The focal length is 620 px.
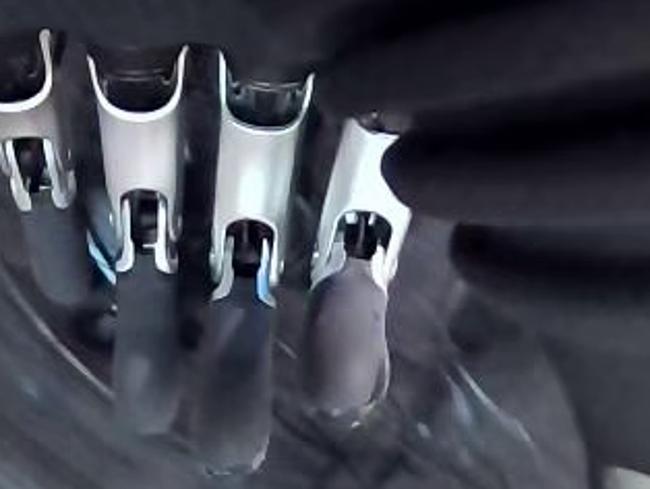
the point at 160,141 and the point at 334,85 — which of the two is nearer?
the point at 334,85

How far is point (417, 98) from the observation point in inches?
2.69

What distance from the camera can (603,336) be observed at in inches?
3.12

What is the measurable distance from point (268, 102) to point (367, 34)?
0.05 metres

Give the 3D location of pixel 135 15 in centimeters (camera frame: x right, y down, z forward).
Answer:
(-2.4, -2.8, 7.9)

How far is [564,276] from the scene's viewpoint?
0.08 m

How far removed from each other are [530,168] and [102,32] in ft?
0.19

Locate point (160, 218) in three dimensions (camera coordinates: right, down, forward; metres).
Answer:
(-0.035, -0.005, 0.131)

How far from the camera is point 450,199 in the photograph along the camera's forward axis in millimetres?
75

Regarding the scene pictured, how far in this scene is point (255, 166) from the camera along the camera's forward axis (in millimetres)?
120

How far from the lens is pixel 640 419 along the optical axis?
0.08 m

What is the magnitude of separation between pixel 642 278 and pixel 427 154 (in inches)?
1.10

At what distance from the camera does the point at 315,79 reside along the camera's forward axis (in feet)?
0.26

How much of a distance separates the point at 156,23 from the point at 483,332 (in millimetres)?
160

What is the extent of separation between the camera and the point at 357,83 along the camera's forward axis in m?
0.07

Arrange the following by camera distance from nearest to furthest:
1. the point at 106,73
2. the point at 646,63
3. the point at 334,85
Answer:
the point at 646,63
the point at 334,85
the point at 106,73

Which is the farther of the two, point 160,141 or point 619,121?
point 160,141

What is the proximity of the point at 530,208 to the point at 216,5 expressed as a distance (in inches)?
1.68

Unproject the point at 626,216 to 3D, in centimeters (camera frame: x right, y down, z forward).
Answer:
(2.9, -0.3, 6.3)

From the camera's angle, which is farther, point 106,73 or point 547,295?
point 106,73

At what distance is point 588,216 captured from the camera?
0.212 feet

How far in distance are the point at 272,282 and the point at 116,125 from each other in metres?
0.04

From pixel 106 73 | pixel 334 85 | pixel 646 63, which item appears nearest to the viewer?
pixel 646 63
